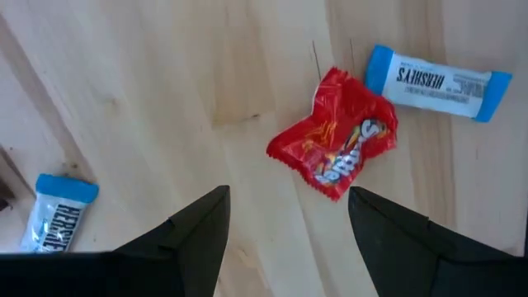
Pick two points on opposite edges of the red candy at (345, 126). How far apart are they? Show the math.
True size ≈ 7.0 cm
Opposite edges: (303, 178), (373, 94)
Apparent size = √((373 - 303)² + (178 - 94)²) = 109 px
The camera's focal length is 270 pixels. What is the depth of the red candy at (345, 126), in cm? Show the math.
Depth = focal length · true size / apparent size = 270 · 7.0 / 109 = 17.3 cm
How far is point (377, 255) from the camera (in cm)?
8.4
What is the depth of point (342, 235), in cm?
21.9
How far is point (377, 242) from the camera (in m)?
0.08
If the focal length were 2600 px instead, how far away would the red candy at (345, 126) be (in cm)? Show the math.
Depth = focal length · true size / apparent size = 2600 · 7.0 / 109 = 167.0 cm
